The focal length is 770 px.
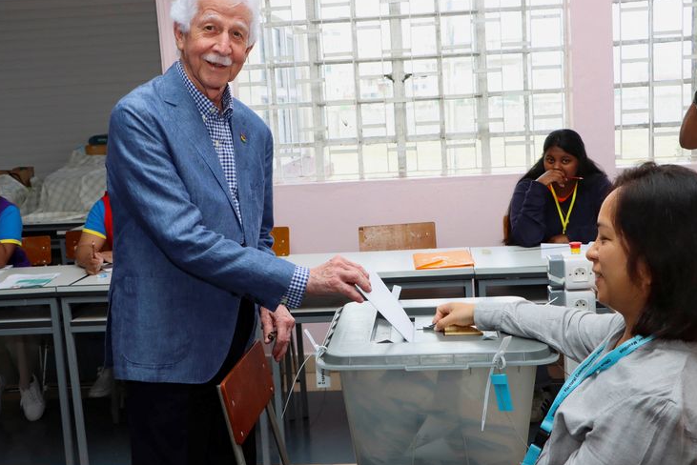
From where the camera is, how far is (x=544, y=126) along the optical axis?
4.56m

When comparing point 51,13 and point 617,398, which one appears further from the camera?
point 51,13

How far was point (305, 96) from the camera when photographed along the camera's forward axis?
15.3 ft

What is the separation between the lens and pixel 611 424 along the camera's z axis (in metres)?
1.10

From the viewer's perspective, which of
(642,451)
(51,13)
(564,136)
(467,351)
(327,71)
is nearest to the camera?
(642,451)

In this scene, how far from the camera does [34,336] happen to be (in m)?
3.95

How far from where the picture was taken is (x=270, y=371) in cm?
200

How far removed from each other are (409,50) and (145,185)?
129 inches

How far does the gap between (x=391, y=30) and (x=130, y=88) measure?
3465 mm

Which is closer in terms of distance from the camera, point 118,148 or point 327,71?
point 118,148

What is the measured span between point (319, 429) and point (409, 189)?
154 centimetres

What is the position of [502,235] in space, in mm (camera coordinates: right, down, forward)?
(895, 19, 4465)

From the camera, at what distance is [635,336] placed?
1208 mm

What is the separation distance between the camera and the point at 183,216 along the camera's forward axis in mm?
1523

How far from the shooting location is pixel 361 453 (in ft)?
5.23

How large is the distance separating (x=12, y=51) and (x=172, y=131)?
6401 millimetres

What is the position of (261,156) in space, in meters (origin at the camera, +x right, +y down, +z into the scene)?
(-0.21, -0.18, 1.83)

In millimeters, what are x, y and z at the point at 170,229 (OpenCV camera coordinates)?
(-346, -7, 1503)

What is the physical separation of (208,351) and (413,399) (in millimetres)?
453

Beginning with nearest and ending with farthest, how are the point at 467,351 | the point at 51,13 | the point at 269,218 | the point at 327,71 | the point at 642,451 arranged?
the point at 642,451 < the point at 467,351 < the point at 269,218 < the point at 327,71 < the point at 51,13

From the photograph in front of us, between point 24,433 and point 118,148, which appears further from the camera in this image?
point 24,433

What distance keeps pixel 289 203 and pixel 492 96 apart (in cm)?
136

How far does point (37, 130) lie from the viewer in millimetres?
7235
